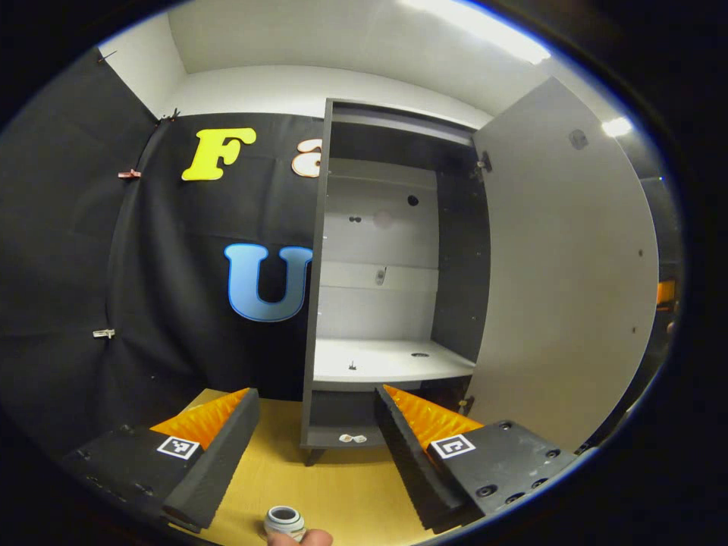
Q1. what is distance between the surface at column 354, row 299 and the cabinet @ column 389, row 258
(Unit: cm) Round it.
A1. approx. 16 centimetres

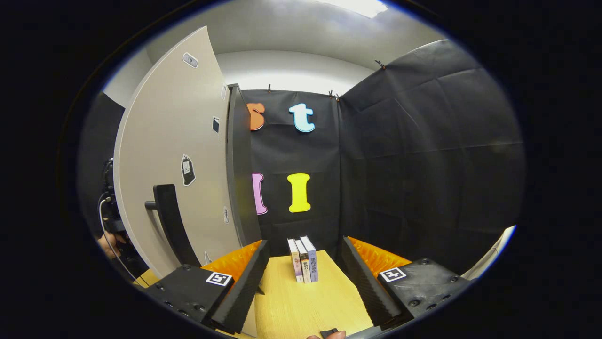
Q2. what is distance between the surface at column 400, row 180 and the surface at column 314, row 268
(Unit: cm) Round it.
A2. approx. 57 centimetres

